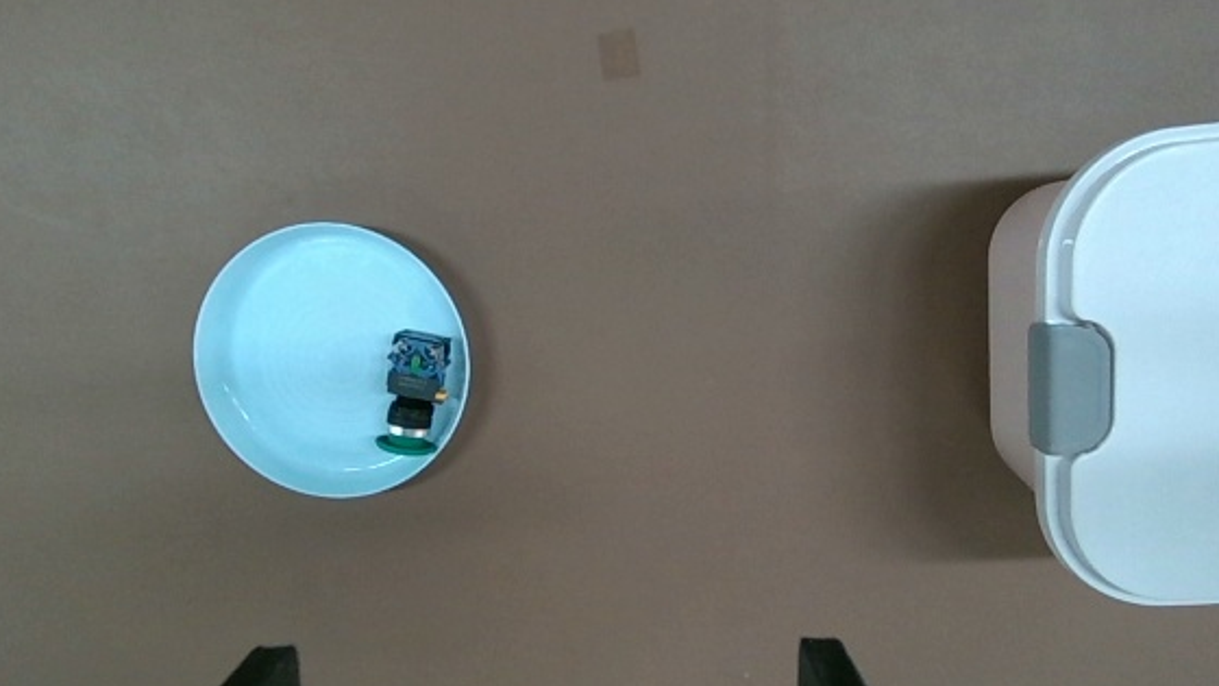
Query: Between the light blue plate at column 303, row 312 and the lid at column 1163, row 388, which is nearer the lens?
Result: lid
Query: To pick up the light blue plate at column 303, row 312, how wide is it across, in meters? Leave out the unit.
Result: 0.18
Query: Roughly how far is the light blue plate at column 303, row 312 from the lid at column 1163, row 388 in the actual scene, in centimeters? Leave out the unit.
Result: 50
